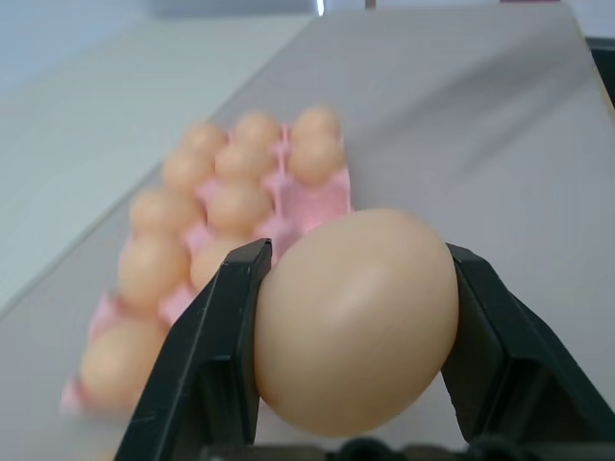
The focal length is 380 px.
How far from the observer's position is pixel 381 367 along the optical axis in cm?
6.7

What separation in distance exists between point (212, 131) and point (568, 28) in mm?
459

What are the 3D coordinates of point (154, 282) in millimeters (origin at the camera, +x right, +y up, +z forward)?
(-76, -24, 188)

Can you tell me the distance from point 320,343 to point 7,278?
0.280 meters

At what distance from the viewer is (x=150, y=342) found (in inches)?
6.40

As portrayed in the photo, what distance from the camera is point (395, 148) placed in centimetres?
31.2

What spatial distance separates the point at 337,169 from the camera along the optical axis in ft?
0.823

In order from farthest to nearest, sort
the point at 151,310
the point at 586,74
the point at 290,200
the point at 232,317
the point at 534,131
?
the point at 586,74
the point at 534,131
the point at 290,200
the point at 151,310
the point at 232,317

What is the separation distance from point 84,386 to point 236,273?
0.123 metres

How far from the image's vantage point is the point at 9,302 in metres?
0.238

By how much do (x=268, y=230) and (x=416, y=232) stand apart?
136mm

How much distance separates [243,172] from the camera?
24.8 centimetres

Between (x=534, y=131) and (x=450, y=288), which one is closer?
(x=450, y=288)

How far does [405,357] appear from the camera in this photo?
0.068 m

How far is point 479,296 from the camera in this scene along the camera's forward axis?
7.1 centimetres

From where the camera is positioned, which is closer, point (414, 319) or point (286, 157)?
point (414, 319)

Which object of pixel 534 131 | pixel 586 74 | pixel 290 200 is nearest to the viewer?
pixel 290 200

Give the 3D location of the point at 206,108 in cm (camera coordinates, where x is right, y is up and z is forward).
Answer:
(-11.3, 14.0, 41.9)

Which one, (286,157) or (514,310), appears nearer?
(514,310)

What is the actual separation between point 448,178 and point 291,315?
237 millimetres

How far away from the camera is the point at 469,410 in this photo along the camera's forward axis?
0.069 meters

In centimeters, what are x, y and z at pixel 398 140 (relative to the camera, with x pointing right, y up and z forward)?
(7.6, 7.9, 32.0)

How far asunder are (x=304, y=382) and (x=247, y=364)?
0.42 inches
